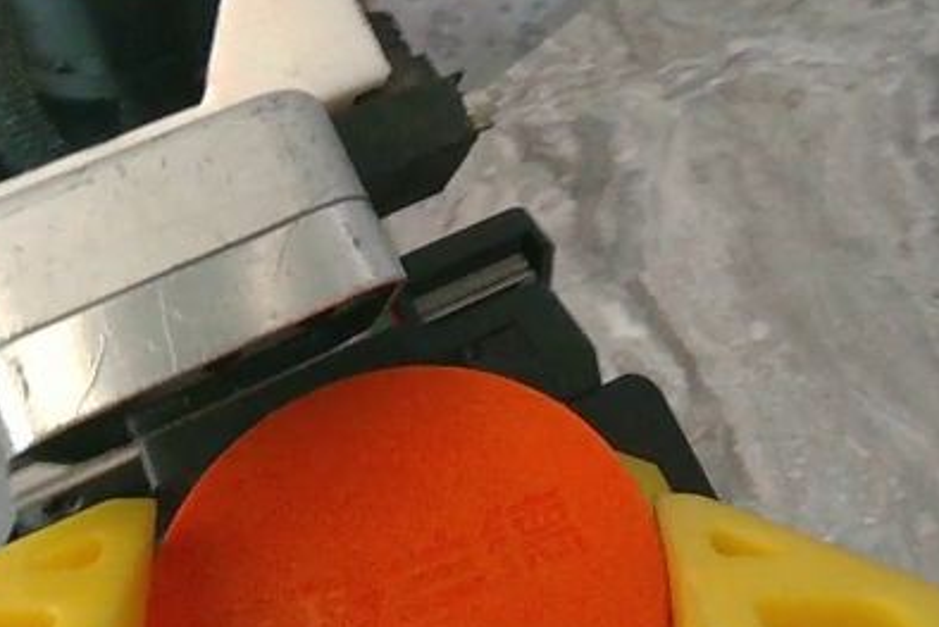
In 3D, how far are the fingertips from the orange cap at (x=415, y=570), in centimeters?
Approximately 1.5 centimeters
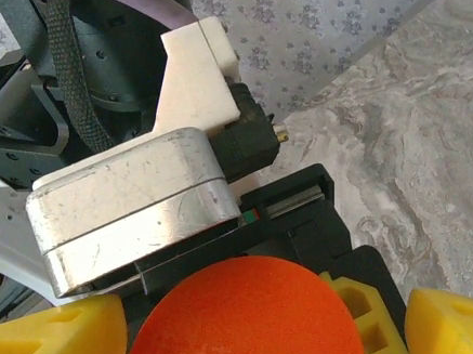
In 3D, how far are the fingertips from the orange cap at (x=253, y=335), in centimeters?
Approximately 1.0 centimeters
